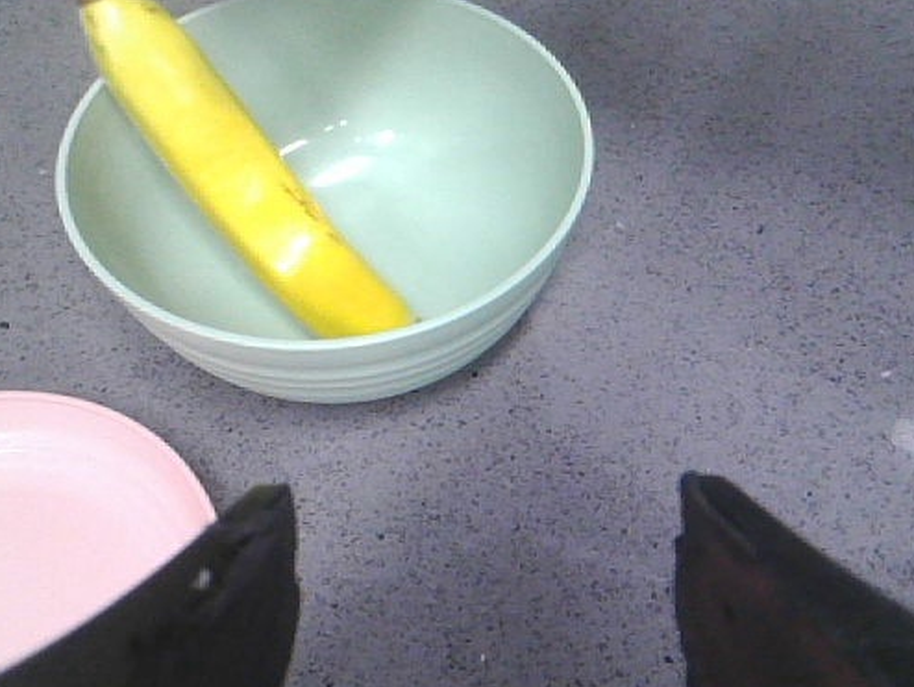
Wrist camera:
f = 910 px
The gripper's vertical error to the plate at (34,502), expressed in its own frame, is 4.3 inches down.
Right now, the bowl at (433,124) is 13.3 inches from the gripper tips.
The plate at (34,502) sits 13.6 inches from the camera.
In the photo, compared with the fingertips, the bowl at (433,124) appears higher.
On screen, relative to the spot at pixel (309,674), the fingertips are higher.
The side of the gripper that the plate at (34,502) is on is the left.
